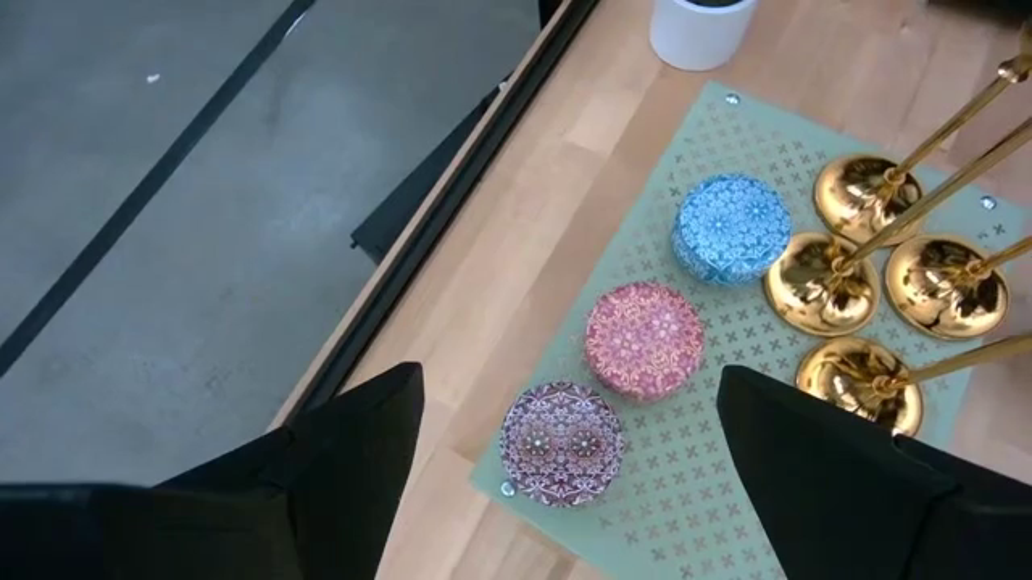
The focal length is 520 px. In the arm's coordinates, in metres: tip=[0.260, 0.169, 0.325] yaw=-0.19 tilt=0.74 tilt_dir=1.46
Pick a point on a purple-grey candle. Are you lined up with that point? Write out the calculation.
Purple-grey candle: pixel (561, 439)
Going straight down, the gripper lands at: (564, 456)
Gap right in the image ≈ -0.002 m
Gap up in the image ≈ 0.009 m
Image right, in the arm's axes = (cos(yaw), sin(yaw)) = (cos(-0.19), sin(-0.19)) = (0.982, -0.189)
Image up, in the arm's axes = (-sin(yaw), cos(yaw)) = (0.189, 0.982)
Move = gap right * image right + gap up * image up = -0.002 * (0.982, -0.189) + 0.009 * (0.189, 0.982) = (0.000, 0.009) m
New position = tip + move = (0.260, 0.169) + (0.000, 0.009) = (0.260, 0.178) m
Distance to move = sqrt(0.000^2 + 0.009^2) = 0.009 m
Lined up (within 0.02 m)? 0.009 < 0.02, so yes
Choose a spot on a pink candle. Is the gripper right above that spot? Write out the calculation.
Pink candle: pixel (645, 335)
Going straight down, the gripper lands at: (564, 456)
Gap right in the image ≈ 0.044 m
Gap up in the image ≈ 0.061 m
Image right, in the arm's axes = (cos(yaw), sin(yaw)) = (cos(-0.19), sin(-0.19)) = (0.982, -0.189)
Image up, in the arm's axes = (-sin(yaw), cos(yaw)) = (0.189, 0.982)
Move = gap right * image right + gap up * image up = 0.044 * (0.982, -0.189) + 0.061 * (0.189, 0.982) = (0.055, 0.052) m
New position = tip + move = (0.260, 0.169) + (0.055, 0.052) = (0.315, 0.221) m
Distance to move = sqrt(0.055^2 + 0.052^2) = 0.076 m
Lined up (within 0.02 m)? 0.076 >= 0.02, so no
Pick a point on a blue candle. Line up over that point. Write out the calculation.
Blue candle: pixel (732, 226)
Going straight down, the gripper lands at: (564, 456)
Gap right in the image ≈ 0.098 m
Gap up in the image ≈ 0.125 m
Image right, in the arm's axes = (cos(yaw), sin(yaw)) = (cos(-0.19), sin(-0.19)) = (0.982, -0.189)
Image up, in the arm's axes = (-sin(yaw), cos(yaw)) = (0.189, 0.982)
Move = gap right * image right + gap up * image up = 0.098 * (0.982, -0.189) + 0.125 * (0.189, 0.982) = (0.120, 0.104) m
New position = tip + move = (0.260, 0.169) + (0.120, 0.104) = (0.380, 0.273) m
Distance to move = sqrt(0.120^2 + 0.104^2) = 0.159 m
Already lined up (within 0.02 m)? 0.159 >= 0.02, so no
